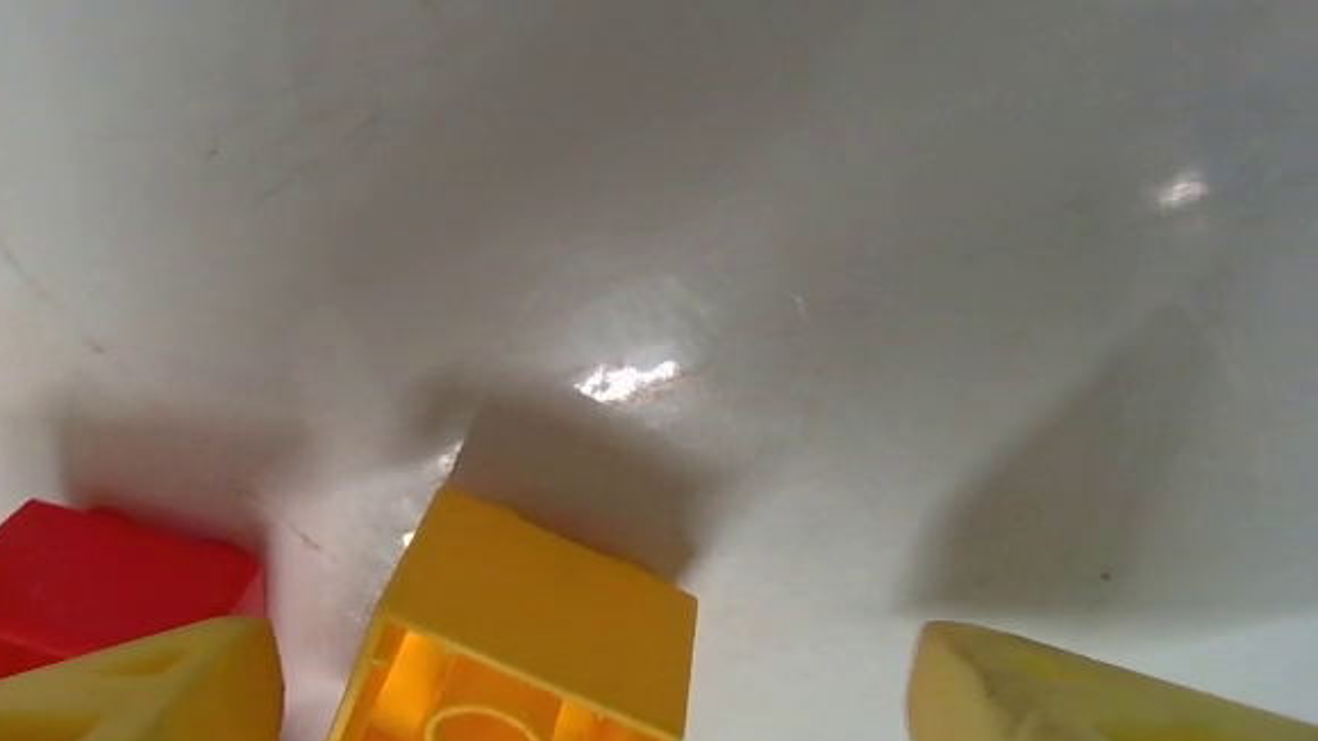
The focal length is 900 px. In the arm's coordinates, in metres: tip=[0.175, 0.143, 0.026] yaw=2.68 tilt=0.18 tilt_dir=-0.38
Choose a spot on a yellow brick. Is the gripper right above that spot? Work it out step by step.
Yellow brick: at (512, 708)
Spot straight below the gripper: (599, 664)
Offset right in the image ≈ -0.009 m
Offset up in the image ≈ -0.003 m
Image right, in the arm's axes = (cos(yaw), sin(yaw)) = (cos(2.68), sin(2.68)) = (-0.895, 0.445)
Image up, in the arm's axes = (-sin(yaw), cos(yaw)) = (-0.445, -0.895)
Move = offset right × image right + offset up × image up = -0.009 × (-0.895, 0.445) + (-0.003) × (-0.445, -0.895) = (0.009, -0.001) m
New position = tip + move = (0.175, 0.143) + (0.009, -0.001) = (0.184, 0.142) m
Distance to move = √(0.009² + (-0.001)²) = 0.009 m
Lined up (within 0.02 m)? 0.009 < 0.02, so yes
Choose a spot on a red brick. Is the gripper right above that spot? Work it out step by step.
Red brick: at (80, 585)
Spot straight below the gripper: (599, 664)
Offset right in the image ≈ -0.061 m
Offset up in the image ≈ 0.001 m
Image right, in the arm's axes = (cos(yaw), sin(yaw)) = (cos(2.68), sin(2.68)) = (-0.895, 0.445)
Image up, in the arm's axes = (-sin(yaw), cos(yaw)) = (-0.445, -0.895)
Move = offset right × image right + offset up × image up = -0.061 × (-0.895, 0.445) + 0.001 × (-0.445, -0.895) = (0.054, -0.028) m
New position = tip + move = (0.175, 0.143) + (0.054, -0.028) = (0.229, 0.115) m
Distance to move = √(0.054² + (-0.028)²) = 0.061 m
Lined up (within 0.02 m)? 0.061 ≥ 0.02, so no
